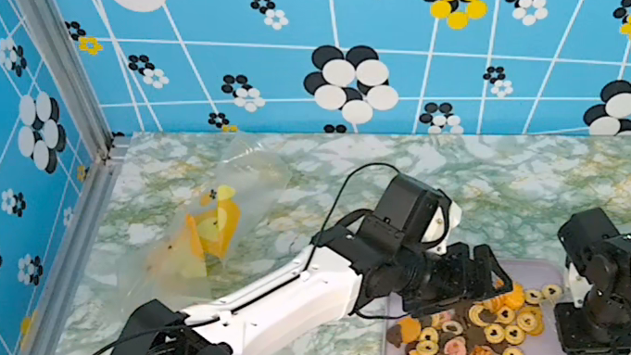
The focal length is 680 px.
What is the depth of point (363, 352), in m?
0.97
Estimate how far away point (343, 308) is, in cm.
64.0
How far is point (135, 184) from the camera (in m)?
1.17
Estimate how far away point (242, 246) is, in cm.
106.6
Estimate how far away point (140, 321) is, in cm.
50.4
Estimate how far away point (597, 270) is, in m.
0.73
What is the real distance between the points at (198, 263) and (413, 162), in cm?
41.7
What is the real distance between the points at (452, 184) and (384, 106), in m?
0.19
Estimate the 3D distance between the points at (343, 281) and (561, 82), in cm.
70.8
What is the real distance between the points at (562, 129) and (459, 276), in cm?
58.9
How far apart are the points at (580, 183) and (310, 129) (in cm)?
48.1
